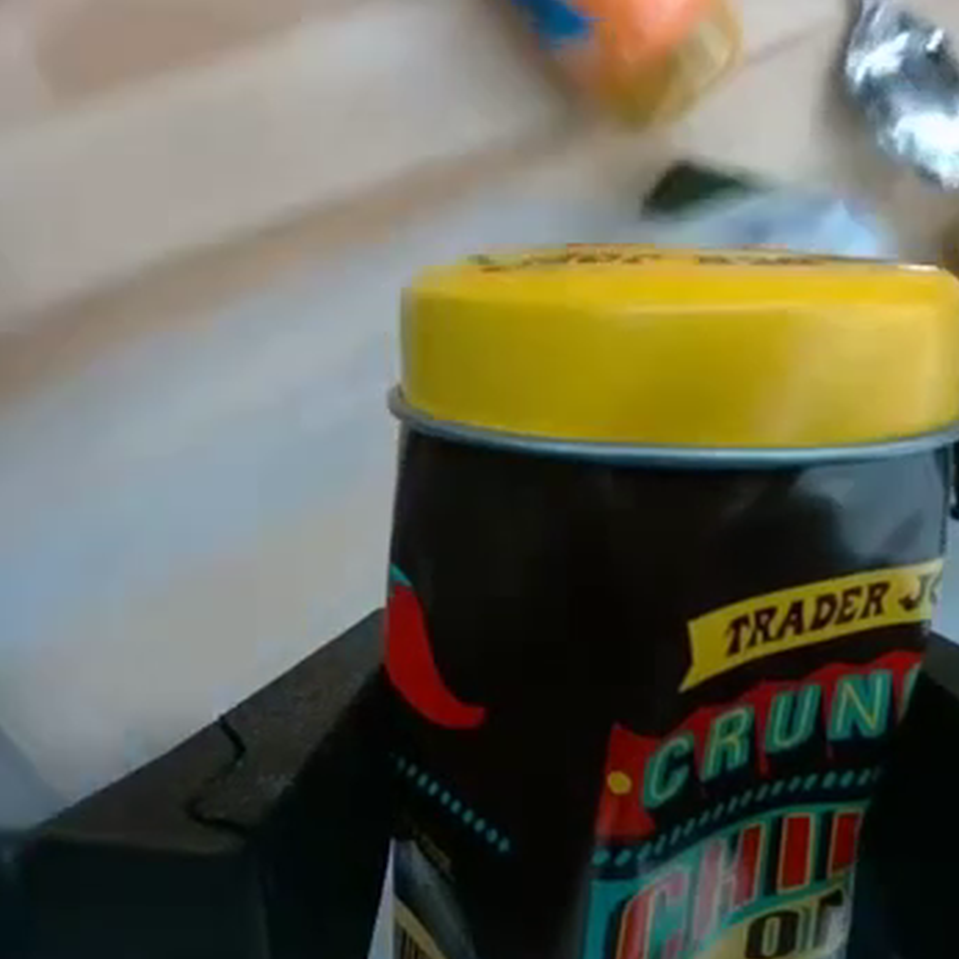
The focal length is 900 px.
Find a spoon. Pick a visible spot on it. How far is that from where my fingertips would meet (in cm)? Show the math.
Where the fingertips would meet: pixel (613, 641), depth ≈ 11.0 cm
Spoon: pixel (905, 78), depth ≈ 30.1 cm
Forward = object depth - fingertip depth = 30.1 - 11.0 = 19.1 cm
Right of the fingertips ≈ 11.7 cm
Down from the fingertips ≈ -15.7 cm
Total distance = √(forward² + right² + down²) = √(19.1² + 11.7² + (-15.7)²) = 27.4 cm
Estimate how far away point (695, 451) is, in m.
0.063
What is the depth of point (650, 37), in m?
0.236
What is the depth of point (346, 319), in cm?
28.6
